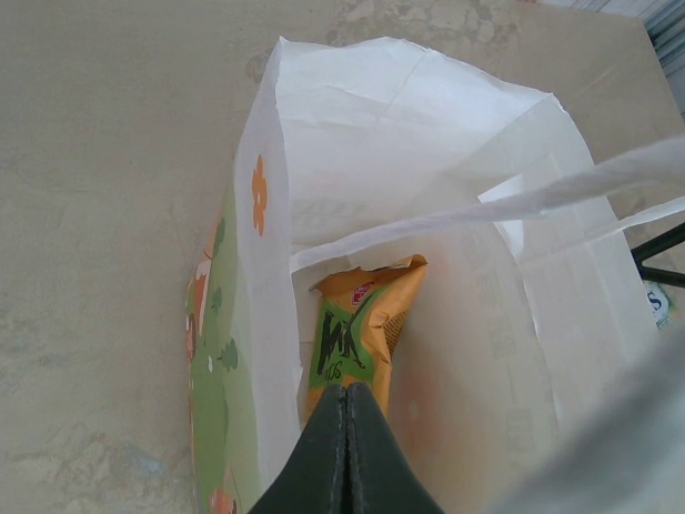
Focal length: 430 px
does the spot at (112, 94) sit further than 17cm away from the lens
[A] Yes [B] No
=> A
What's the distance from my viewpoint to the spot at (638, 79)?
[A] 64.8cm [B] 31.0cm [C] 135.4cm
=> A
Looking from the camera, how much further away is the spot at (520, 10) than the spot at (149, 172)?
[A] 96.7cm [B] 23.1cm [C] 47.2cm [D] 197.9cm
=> B
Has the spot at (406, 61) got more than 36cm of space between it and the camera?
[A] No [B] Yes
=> A
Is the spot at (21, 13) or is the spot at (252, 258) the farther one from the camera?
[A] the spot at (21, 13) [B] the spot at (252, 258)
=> A
